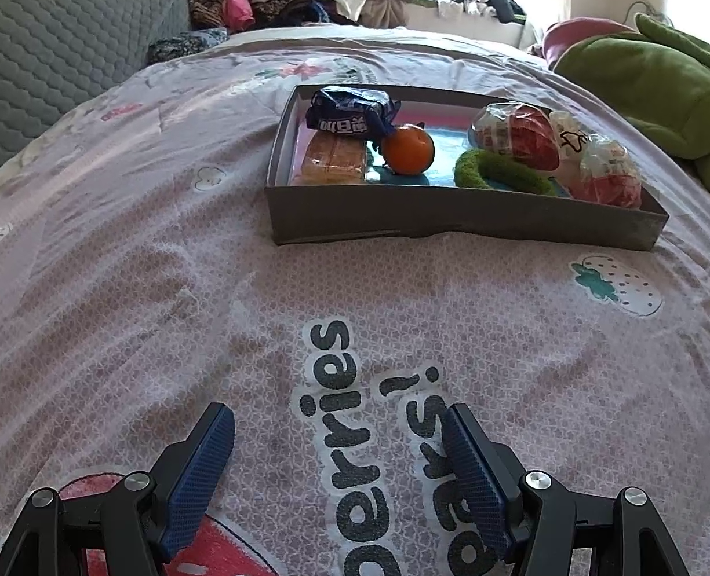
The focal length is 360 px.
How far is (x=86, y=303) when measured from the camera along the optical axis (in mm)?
145

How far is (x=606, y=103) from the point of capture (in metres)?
0.564

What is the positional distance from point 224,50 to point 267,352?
2.789 feet

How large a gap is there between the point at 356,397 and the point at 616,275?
0.181m

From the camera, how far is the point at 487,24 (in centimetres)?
209.8

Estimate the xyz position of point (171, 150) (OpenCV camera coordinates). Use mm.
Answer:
(-165, -129, 279)

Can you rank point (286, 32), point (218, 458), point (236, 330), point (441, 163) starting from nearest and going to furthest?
point (218, 458), point (236, 330), point (441, 163), point (286, 32)

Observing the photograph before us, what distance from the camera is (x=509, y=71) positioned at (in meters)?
0.584

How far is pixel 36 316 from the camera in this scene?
0.137 m

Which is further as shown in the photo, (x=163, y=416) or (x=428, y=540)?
(x=163, y=416)

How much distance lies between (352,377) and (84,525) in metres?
0.106

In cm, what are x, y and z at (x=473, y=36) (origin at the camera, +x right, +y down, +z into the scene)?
(94.2, -199.3, 219.3)

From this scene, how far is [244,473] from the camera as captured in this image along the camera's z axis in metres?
0.104

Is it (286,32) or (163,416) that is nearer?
(163,416)

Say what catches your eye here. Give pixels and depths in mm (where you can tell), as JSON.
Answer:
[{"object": "grey shallow box", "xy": [463, 218], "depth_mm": 197}, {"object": "green blanket", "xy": [695, 103]}, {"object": "blue snack pack", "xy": [350, 112], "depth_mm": 217}, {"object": "green ring", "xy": [500, 172]}, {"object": "yellow wrapped snack", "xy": [335, 161], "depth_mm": 208}]

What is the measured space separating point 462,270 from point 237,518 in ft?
0.496

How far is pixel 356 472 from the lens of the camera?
0.350 feet

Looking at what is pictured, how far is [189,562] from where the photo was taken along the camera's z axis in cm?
7.7
